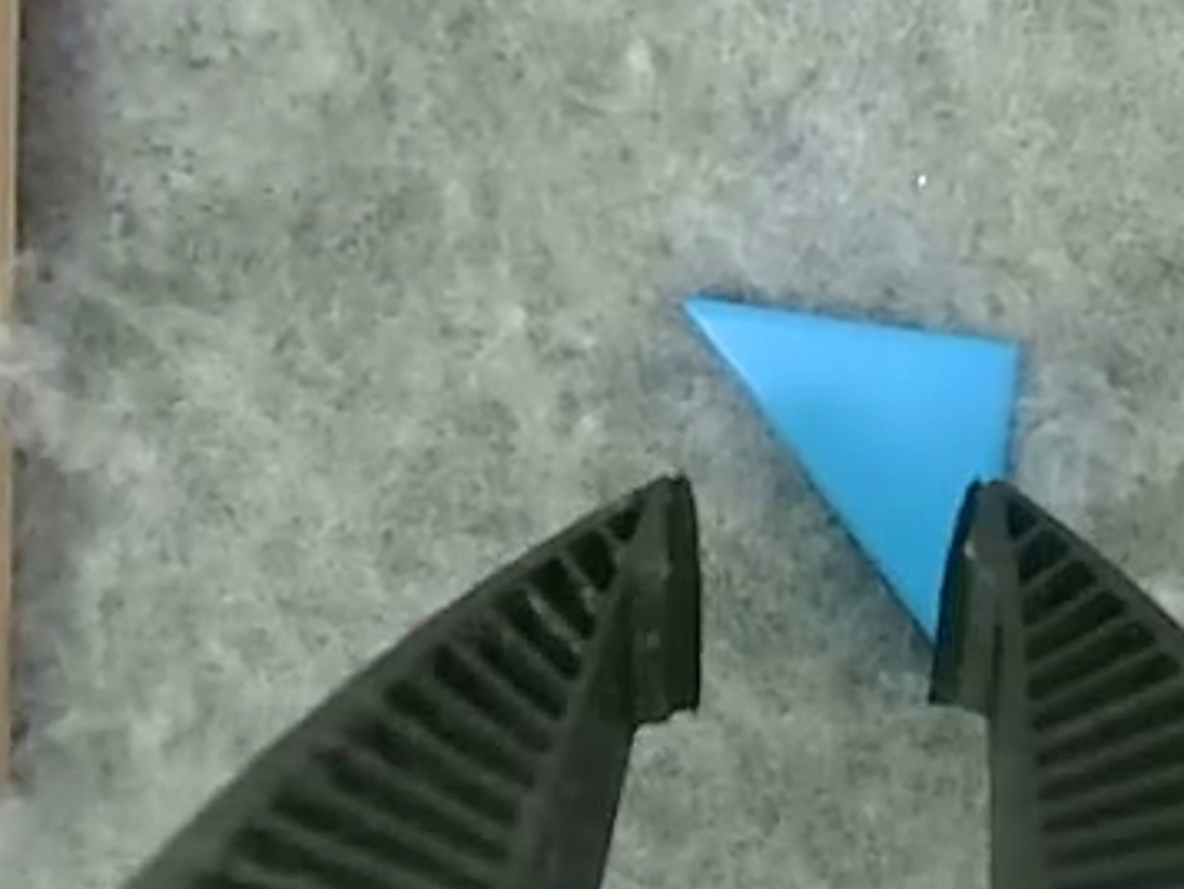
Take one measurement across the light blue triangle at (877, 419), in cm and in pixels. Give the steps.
True size ≈ 2.2 cm
Opposite edges: (807, 472), (985, 340)
Size in pixels = √((985 - 807)² + (472 - 340)²) = 222 px
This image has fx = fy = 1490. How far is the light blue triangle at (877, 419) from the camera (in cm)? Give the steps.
Distance = focal length · true size / size in pixels = 1490 · 2.2 / 222 = 14.8 cm
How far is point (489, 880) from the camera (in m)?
0.086
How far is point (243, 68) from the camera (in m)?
0.151
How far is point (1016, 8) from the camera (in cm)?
16.4
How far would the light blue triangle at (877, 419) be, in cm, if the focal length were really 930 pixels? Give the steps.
Distance = focal length · true size / size in pixels = 930 · 2.2 / 222 = 9.2 cm
